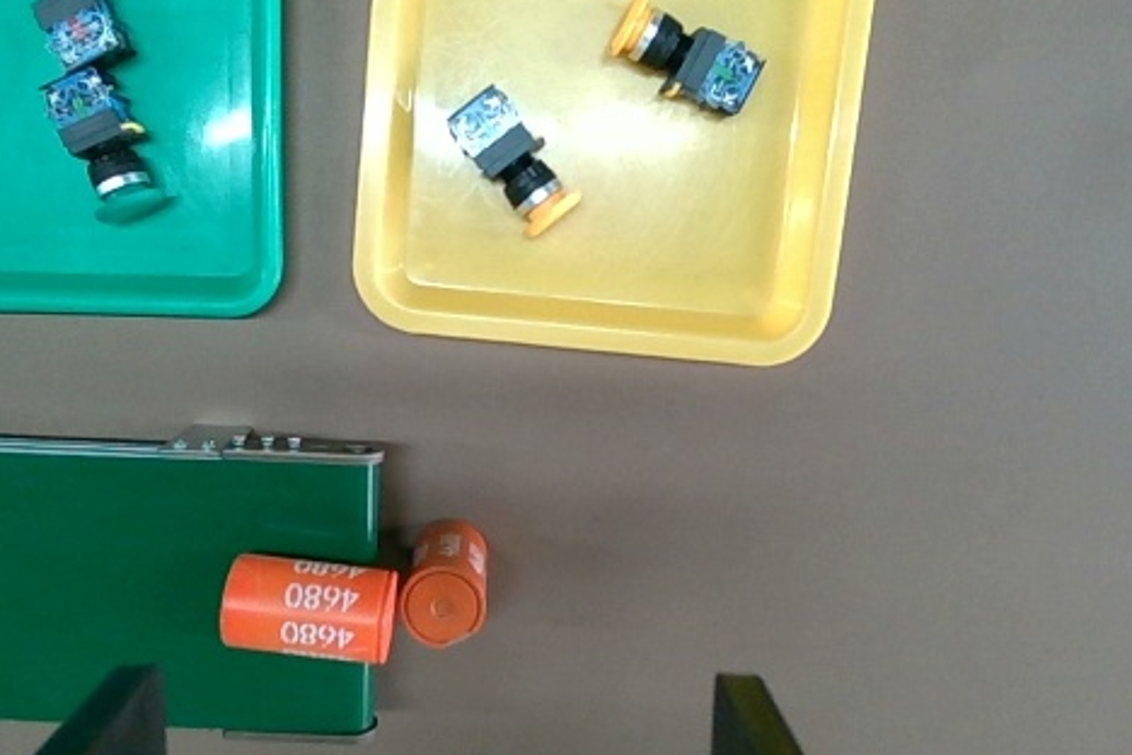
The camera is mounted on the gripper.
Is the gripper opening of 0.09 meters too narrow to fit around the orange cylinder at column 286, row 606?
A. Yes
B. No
B
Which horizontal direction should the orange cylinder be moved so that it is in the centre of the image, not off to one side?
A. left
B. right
B
